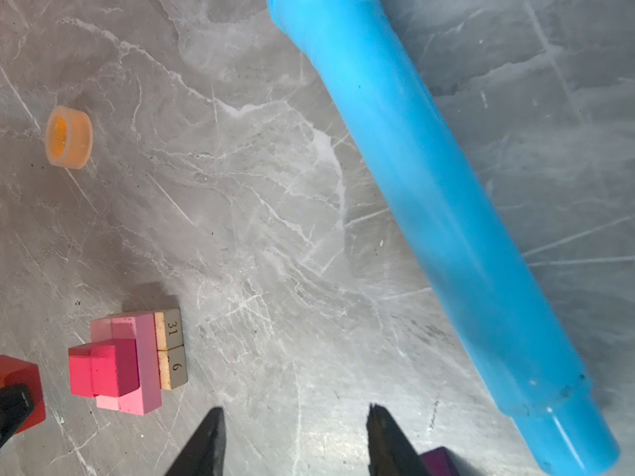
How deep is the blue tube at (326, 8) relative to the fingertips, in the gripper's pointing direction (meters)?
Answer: 0.095 meters.
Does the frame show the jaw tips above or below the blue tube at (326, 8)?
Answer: Below.
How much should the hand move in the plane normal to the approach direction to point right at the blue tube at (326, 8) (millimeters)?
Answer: Right: 13 millimeters, up: 105 millimeters.
